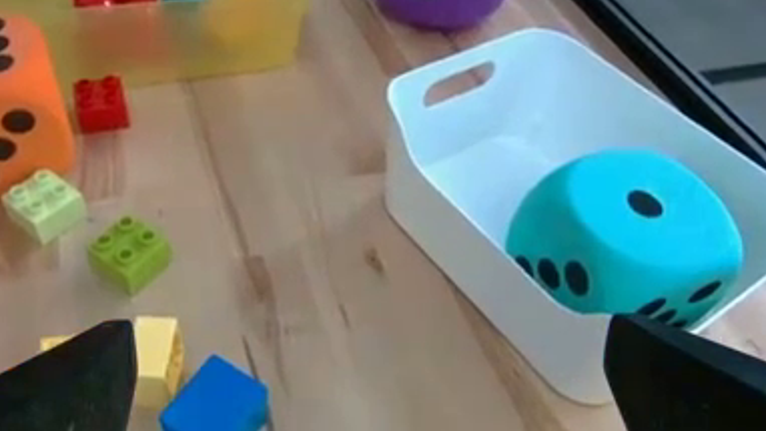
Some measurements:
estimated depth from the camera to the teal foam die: 28.6cm
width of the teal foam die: 9.4cm
